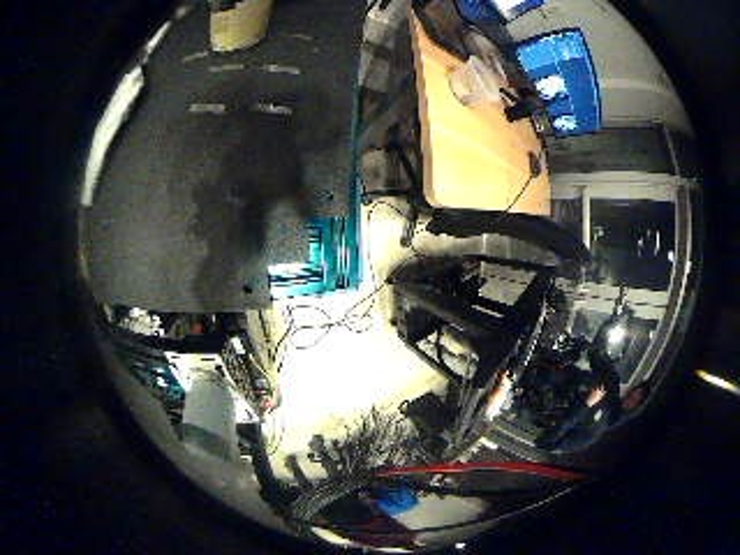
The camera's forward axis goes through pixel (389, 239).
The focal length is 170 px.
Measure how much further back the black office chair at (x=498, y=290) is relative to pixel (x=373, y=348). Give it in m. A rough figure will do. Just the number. 0.52
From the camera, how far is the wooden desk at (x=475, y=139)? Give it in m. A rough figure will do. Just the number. 0.35
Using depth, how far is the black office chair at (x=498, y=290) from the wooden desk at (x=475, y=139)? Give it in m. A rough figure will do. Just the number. 1.78
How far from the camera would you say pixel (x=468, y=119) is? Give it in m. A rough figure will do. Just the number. 0.34
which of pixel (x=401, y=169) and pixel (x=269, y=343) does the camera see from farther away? pixel (x=401, y=169)
